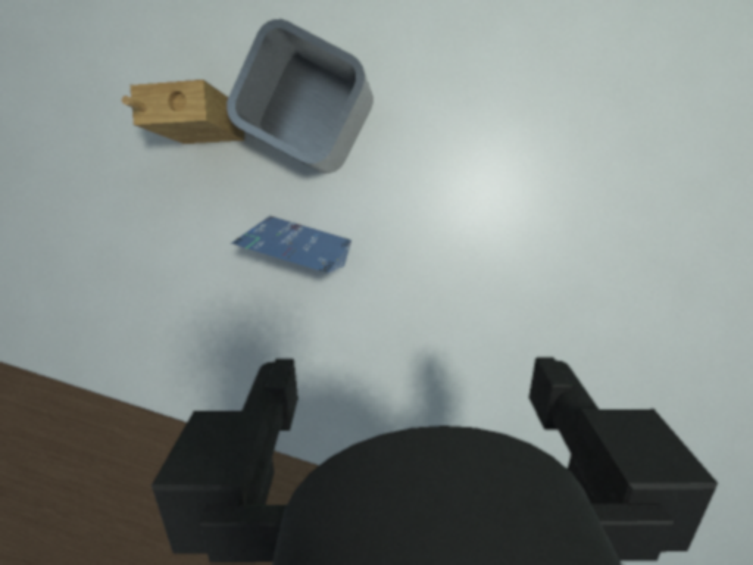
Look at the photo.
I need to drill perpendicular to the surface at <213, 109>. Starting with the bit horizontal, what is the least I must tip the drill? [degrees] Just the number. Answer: 0
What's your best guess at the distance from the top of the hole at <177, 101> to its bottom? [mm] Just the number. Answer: 7
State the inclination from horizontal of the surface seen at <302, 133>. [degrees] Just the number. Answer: 0
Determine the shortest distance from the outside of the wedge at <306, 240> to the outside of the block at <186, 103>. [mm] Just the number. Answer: 74
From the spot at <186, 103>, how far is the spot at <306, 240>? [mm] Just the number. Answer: 144
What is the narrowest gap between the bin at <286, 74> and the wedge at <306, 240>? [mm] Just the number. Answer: 52
